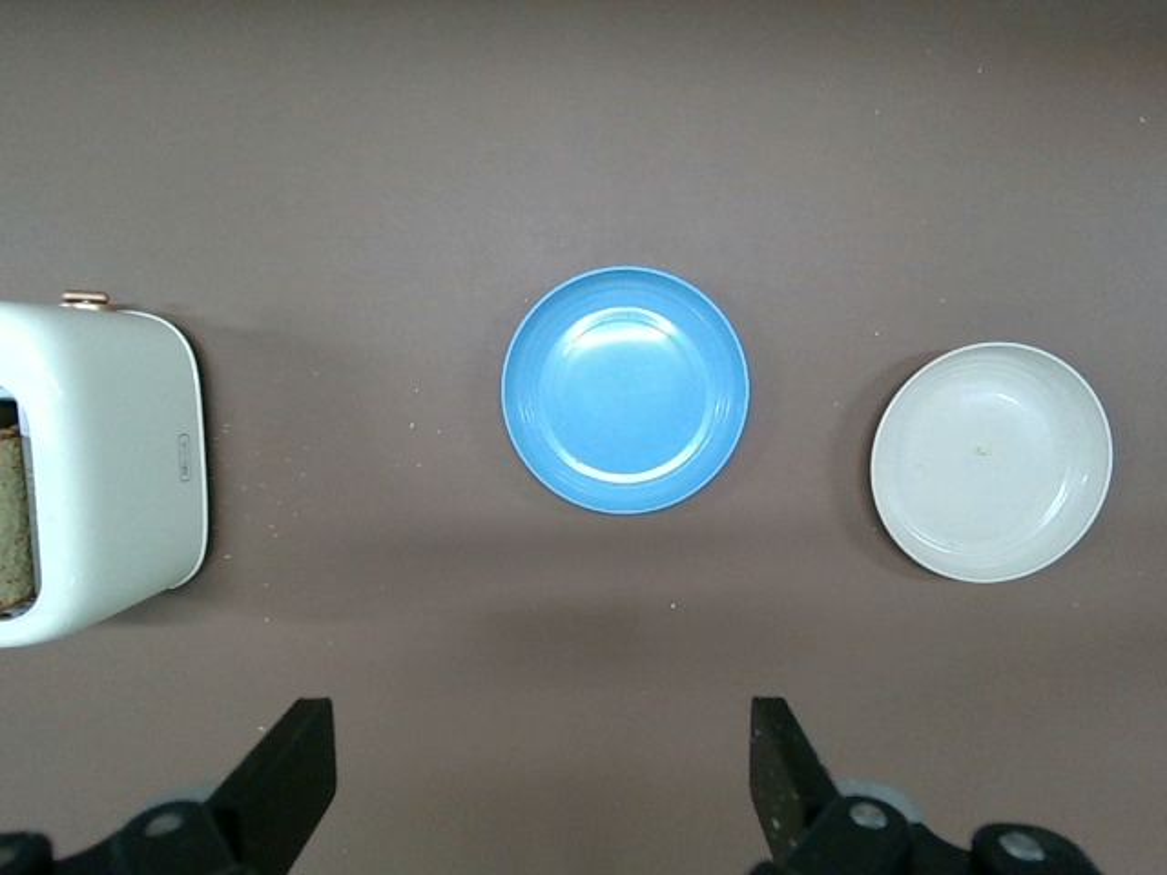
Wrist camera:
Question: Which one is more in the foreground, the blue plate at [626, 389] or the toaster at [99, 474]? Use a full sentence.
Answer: In the comparison between the blue plate at [626, 389] and the toaster at [99, 474], the closer to the camera is the toaster.

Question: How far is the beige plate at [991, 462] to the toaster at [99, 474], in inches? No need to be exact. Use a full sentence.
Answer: The beige plate at [991, 462] and the toaster at [99, 474] sit about 26in from each other.

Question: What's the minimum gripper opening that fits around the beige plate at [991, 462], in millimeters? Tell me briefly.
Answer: The beige plate at [991, 462] measures 199mm across.

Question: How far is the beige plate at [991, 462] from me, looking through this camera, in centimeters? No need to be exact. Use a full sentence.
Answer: From the viewpoint of this photo, the beige plate at [991, 462] is 59cm away.

